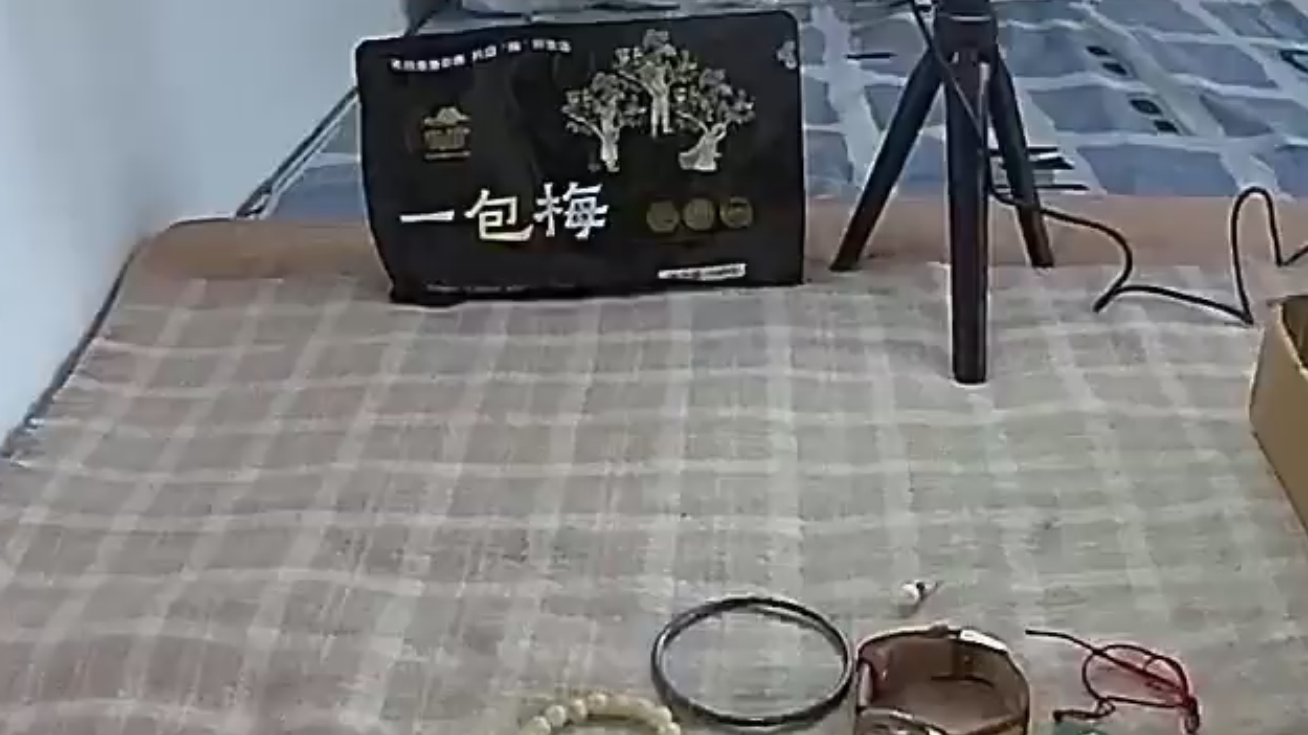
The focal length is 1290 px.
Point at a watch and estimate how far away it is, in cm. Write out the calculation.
Pixel: (976, 694)
Endpoints: (857, 707), (1030, 707)
Apparent size = 1030 − 857 = 173 px
Physical size ≈ 5.9 cm
Depth = focal length × physical size / apparent size = 1290 × 5.9 / 173 = 44.0 cm
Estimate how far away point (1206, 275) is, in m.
0.704
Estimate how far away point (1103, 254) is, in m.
0.724
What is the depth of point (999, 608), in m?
0.469
